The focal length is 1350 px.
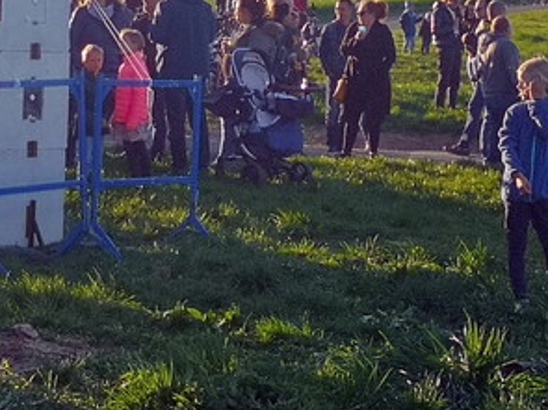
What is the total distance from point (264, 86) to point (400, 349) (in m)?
7.35

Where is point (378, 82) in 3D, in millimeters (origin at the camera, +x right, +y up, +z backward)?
(1269, 1503, -16650)

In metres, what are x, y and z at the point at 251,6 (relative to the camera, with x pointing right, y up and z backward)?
(-0.24, 2.19, -14.84)

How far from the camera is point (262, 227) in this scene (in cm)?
1204

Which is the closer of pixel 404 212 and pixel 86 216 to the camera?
pixel 86 216

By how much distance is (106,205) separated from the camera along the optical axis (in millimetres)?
12866

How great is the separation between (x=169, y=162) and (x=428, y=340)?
7966mm

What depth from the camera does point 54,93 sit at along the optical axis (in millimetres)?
11287

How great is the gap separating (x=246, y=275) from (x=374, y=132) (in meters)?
7.57

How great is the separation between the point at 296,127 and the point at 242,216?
241 cm

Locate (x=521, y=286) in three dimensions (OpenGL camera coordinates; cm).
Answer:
(168, -55, -948)

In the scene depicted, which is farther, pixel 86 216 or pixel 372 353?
pixel 86 216

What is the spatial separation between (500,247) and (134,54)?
4.17 meters

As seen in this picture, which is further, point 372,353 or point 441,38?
point 441,38

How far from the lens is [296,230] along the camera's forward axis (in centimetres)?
1205

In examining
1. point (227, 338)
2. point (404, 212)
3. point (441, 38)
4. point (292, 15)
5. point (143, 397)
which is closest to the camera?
point (143, 397)

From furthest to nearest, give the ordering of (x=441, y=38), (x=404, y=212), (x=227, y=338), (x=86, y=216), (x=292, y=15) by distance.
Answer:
(x=441, y=38) → (x=292, y=15) → (x=404, y=212) → (x=86, y=216) → (x=227, y=338)

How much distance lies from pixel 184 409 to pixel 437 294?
3395 millimetres

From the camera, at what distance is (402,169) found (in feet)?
51.8

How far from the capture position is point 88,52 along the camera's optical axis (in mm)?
12082

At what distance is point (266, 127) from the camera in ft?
47.6

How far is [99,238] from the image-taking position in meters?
10.7

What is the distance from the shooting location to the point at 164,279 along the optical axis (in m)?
9.87
